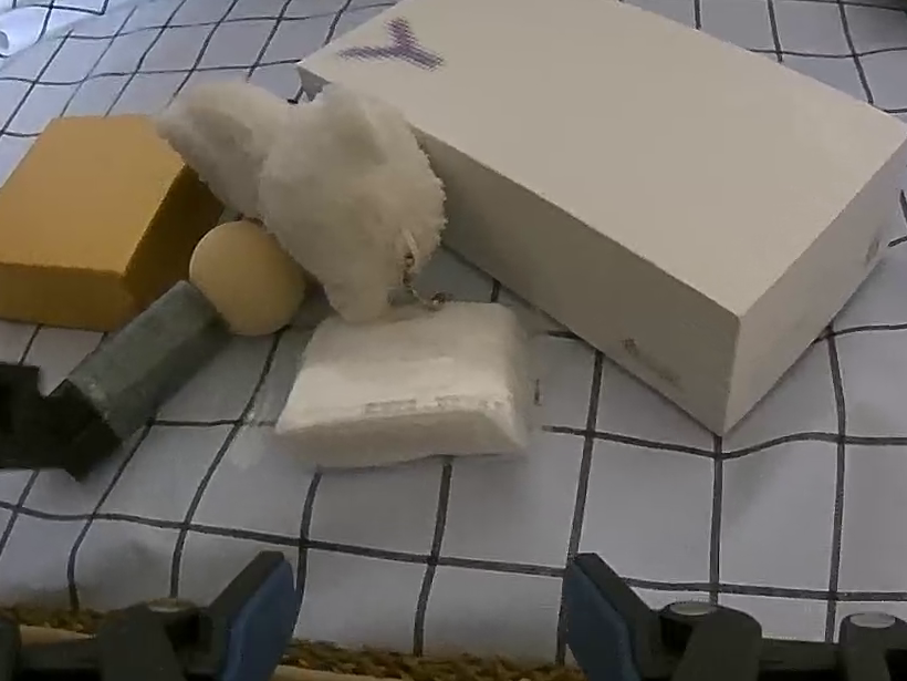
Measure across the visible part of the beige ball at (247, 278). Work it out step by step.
Actual span ~ 3.8 cm
Edges: (207, 233), (287, 324)
Span in the image = sqrt((287 - 207)**2 + (324 - 233)**2) = 121 px
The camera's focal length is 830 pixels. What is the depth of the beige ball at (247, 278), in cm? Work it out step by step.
Distance = focal length * actual span / span in the image = 830 * 3.8 / 121 = 26.1 cm
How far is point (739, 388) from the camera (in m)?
0.20
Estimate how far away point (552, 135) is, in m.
0.22
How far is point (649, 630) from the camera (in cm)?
9.3
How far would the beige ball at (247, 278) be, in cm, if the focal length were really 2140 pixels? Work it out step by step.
Distance = focal length * actual span / span in the image = 2140 * 3.8 / 121 = 67.2 cm
